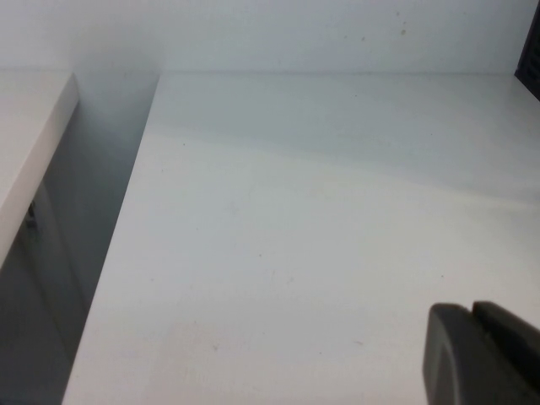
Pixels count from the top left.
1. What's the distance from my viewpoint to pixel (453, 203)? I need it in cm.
40.0 cm
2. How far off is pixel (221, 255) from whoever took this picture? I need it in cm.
35.0 cm
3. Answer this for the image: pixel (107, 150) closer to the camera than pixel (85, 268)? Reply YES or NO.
YES
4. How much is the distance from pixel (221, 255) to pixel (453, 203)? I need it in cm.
18.7 cm
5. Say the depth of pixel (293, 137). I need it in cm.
47.5 cm
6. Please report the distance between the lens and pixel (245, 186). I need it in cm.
41.3 cm
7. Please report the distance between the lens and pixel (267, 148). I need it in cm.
45.8 cm
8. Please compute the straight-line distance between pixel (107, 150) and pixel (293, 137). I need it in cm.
27.9 cm
